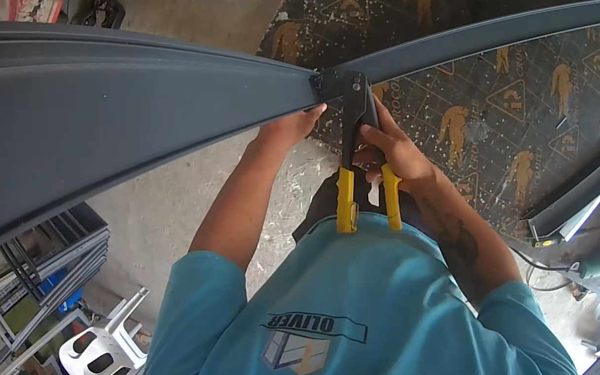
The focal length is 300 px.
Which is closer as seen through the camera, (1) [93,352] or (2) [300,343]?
(2) [300,343]

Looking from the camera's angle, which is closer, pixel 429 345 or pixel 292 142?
pixel 429 345

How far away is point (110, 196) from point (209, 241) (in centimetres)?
177.2

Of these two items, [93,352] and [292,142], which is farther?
[93,352]

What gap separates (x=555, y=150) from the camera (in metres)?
0.429

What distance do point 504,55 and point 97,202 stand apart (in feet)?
7.418

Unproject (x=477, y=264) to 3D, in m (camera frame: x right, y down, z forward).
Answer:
(0.228, 0.105, 0.336)

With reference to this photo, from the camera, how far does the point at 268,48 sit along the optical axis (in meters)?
0.500

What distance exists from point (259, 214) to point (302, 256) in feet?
0.317

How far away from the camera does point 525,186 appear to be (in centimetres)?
46.3

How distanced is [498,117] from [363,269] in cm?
37.0

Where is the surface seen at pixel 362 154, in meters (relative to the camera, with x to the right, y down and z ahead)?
(0.096, -0.050, 0.461)

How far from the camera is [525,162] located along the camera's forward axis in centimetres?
45.1

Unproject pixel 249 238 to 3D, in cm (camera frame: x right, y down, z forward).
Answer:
(-6.4, 6.5, 37.8)

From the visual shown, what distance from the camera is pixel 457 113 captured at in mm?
461

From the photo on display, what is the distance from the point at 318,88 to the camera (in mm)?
480

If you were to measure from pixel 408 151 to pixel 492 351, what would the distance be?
272mm

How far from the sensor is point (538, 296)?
1.251 metres

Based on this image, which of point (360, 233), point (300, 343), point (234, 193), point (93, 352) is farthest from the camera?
point (93, 352)

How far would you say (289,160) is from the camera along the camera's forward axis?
1.364 m

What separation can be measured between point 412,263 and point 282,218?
111.6cm

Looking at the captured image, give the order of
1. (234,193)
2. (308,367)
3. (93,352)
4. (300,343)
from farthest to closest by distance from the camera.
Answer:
(93,352)
(234,193)
(300,343)
(308,367)

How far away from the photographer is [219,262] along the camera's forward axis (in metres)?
0.326
